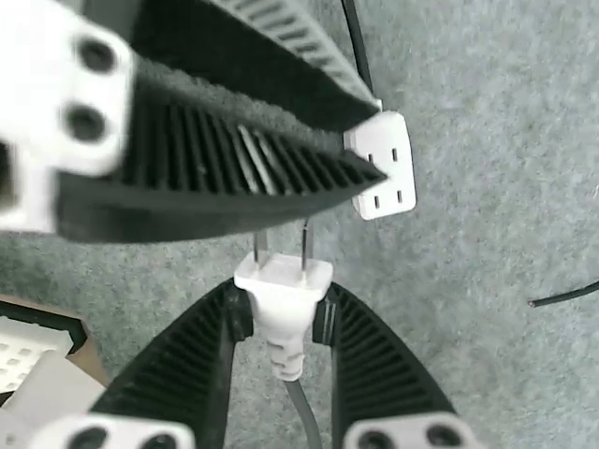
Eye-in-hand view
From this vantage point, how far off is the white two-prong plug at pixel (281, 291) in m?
0.118 m
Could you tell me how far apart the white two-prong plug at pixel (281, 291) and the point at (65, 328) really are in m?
0.170 m
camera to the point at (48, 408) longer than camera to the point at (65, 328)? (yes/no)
No
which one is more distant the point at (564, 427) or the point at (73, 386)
The point at (564, 427)
